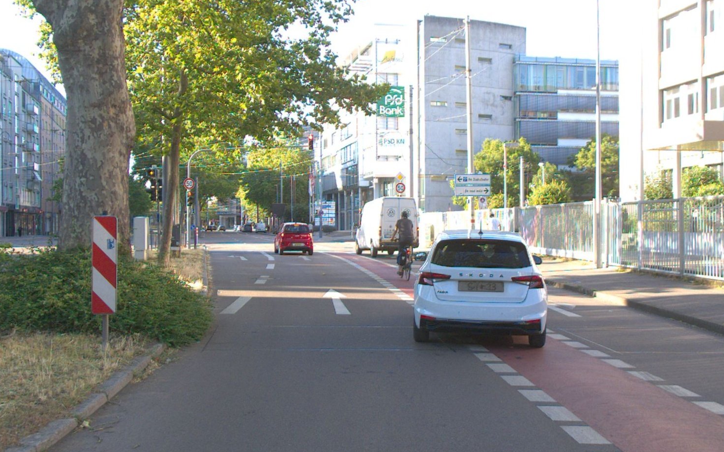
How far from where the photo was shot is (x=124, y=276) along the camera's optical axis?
10.4 meters

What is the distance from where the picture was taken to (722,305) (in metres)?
14.1

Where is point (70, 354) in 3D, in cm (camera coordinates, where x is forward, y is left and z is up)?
(808, 297, -125)

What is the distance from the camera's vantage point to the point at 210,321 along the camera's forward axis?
11106 millimetres

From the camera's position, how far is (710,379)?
27.1 ft

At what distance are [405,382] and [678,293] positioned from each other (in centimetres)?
1054

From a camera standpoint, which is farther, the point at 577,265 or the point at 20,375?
the point at 577,265

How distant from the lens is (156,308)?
9.59 meters

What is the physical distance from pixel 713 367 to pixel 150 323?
6.58 meters

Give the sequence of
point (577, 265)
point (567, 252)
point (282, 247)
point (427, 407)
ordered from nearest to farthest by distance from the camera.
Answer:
point (427, 407) → point (577, 265) → point (567, 252) → point (282, 247)

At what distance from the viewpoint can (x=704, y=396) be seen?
291 inches

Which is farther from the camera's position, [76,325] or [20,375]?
[76,325]

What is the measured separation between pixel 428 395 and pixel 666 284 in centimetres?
1265

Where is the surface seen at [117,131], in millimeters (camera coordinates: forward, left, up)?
(11103, 3436, 1265)

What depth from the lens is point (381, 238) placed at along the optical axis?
114 feet

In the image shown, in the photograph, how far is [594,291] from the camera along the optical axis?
58.4ft

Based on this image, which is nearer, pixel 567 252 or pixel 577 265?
pixel 577 265

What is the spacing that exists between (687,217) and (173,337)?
552 inches

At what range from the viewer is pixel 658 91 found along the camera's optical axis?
54.4 m

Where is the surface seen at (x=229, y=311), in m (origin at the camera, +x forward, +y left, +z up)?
(13.41, 2.24, -1.38)

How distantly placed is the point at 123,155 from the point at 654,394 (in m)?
7.60

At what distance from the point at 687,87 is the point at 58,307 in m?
50.3

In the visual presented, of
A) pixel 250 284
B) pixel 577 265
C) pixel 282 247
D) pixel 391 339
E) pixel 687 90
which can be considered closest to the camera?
pixel 391 339
